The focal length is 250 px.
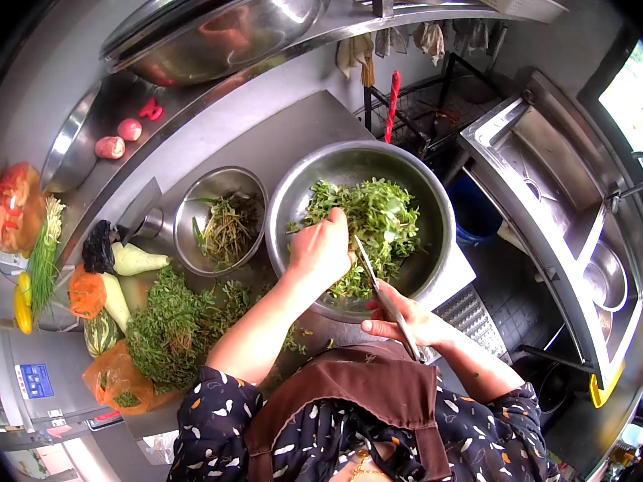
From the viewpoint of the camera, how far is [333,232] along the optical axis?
1.059 feet

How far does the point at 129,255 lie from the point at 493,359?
37.75 inches

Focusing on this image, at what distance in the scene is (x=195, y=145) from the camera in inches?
25.90

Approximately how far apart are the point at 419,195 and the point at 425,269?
18.2 centimetres

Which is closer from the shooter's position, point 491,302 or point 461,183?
point 461,183

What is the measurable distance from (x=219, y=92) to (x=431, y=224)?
49.1 cm

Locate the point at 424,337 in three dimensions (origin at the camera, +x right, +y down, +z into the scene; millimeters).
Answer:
(137, 126, 287)

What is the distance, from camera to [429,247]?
525mm

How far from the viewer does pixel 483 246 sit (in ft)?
3.701

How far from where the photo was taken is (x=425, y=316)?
0.991 feet

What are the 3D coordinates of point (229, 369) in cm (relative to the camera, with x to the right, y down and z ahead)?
(-11.7, 15.9, 26.3)

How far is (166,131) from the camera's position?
285 mm

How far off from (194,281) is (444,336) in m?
0.680

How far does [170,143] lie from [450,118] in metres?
1.076

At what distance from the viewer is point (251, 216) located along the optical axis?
0.637 meters

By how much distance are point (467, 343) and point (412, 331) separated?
0.092 meters

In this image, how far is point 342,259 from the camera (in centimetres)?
32.5

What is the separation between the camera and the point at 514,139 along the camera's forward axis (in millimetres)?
783

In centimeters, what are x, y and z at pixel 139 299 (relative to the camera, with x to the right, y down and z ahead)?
(-68.1, 20.6, 71.4)
